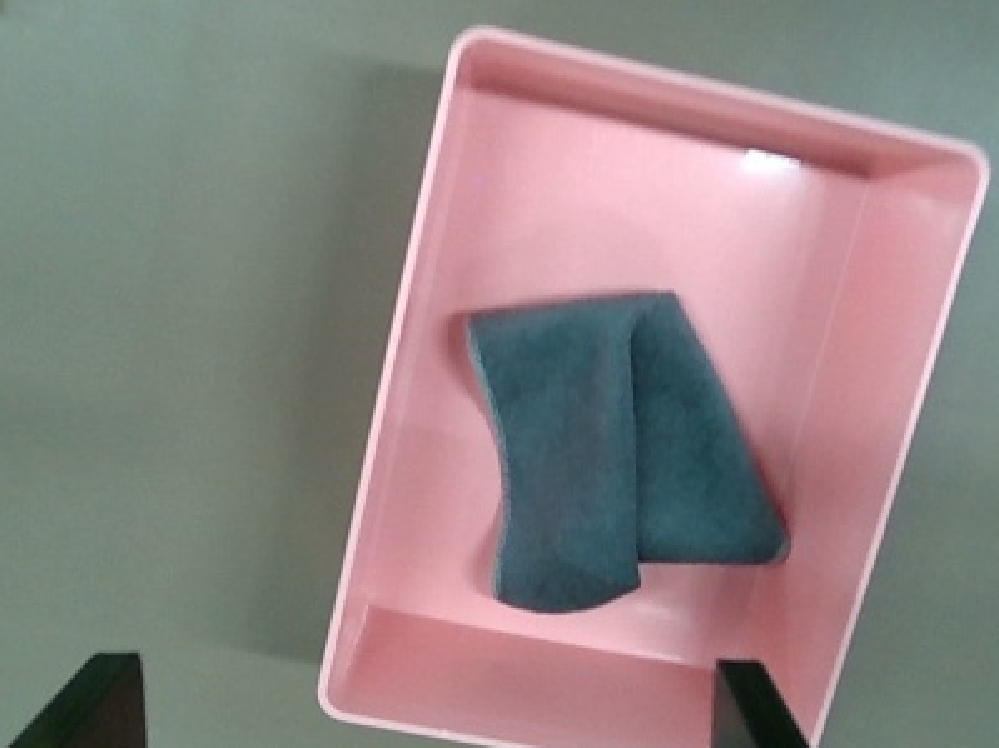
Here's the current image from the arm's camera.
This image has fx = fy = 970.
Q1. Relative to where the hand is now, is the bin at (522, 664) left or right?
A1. Right

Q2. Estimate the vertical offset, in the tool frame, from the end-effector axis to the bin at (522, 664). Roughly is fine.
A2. 16 cm down

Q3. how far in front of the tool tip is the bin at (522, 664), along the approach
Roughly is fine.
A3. Approx. 35 cm

